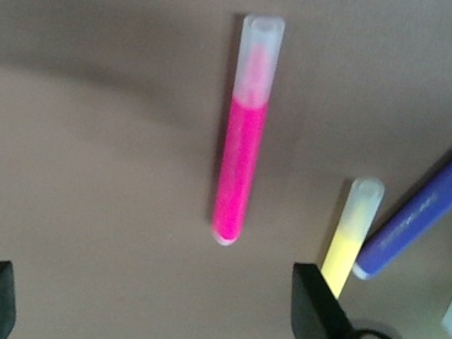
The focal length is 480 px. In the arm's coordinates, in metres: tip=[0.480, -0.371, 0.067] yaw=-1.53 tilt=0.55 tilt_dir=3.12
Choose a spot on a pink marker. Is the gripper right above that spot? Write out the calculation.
Pink marker: at (241, 151)
Going straight down, the gripper lands at: (165, 146)
Gap right in the picture ≈ 0.034 m
Gap up in the picture ≈ 0.007 m
Picture right, in the arm's axes = (cos(yaw), sin(yaw)) = (cos(-1.53), sin(-1.53)) = (0.041, -0.999)
Picture up, in the arm's axes = (-sin(yaw), cos(yaw)) = (0.999, 0.041)
Move = gap right × picture right + gap up × picture up = 0.034 × (0.041, -0.999) + 0.007 × (0.999, 0.041) = (0.008, -0.034) m
Target = tip + move = (0.480, -0.371) + (0.008, -0.034) = (0.488, -0.405) m
Length of the move = √(0.008² + (-0.034)²) = 0.035 m
Lined up (within 0.02 m)? 0.035 ≥ 0.02, so no
